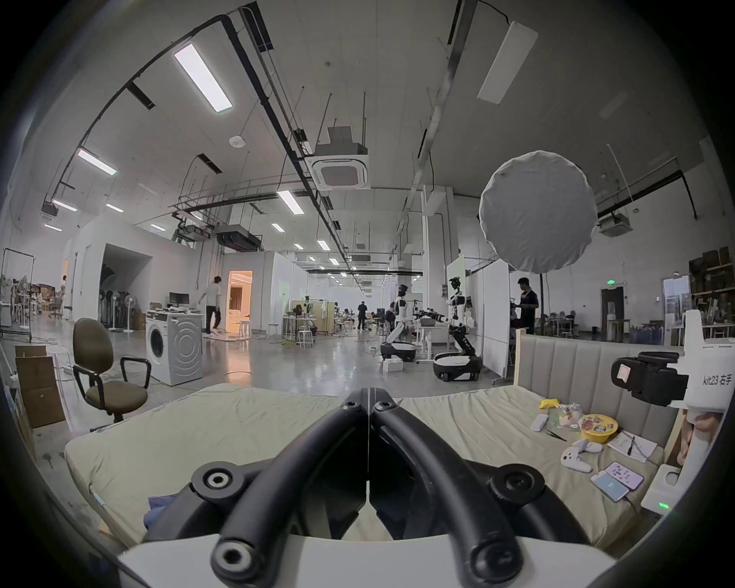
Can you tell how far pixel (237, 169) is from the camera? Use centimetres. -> roughly 518.3 cm
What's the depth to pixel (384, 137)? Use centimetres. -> roughly 447.3 cm
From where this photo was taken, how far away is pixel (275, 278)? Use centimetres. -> roughly 700.4 cm
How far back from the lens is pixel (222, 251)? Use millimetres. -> roughly 6892 mm
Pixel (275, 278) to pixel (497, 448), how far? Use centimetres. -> roughly 747.8 cm
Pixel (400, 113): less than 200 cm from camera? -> no
